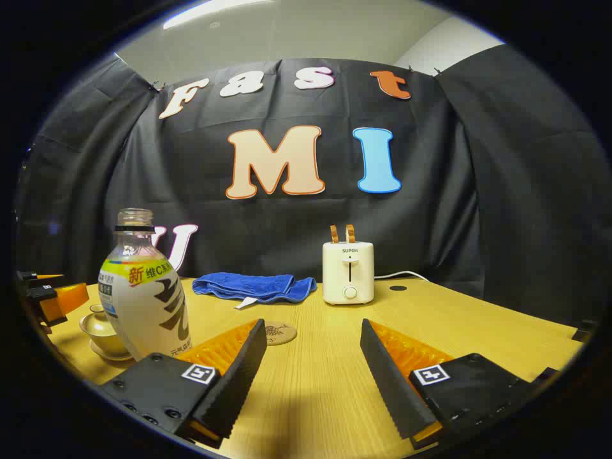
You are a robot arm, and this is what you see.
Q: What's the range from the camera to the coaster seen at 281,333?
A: Approximately 0.328m.
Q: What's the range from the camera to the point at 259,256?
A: Approximately 0.786m.
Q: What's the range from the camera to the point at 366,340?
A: Approximately 0.125m.
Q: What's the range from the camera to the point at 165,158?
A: Approximately 0.794m.
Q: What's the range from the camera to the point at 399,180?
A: Approximately 0.732m.
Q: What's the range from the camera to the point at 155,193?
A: Approximately 0.799m.
